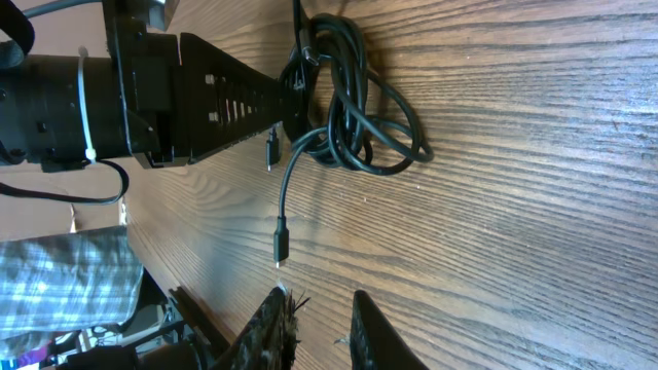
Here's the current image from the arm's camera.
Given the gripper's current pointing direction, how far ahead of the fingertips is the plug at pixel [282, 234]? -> Something like 14 cm.
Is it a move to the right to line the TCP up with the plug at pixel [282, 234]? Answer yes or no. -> No
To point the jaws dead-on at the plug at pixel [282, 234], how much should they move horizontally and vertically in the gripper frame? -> It's 3 cm to the left and 7 cm down.
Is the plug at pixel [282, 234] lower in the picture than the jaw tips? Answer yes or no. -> No.
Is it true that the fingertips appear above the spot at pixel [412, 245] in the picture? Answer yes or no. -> No.
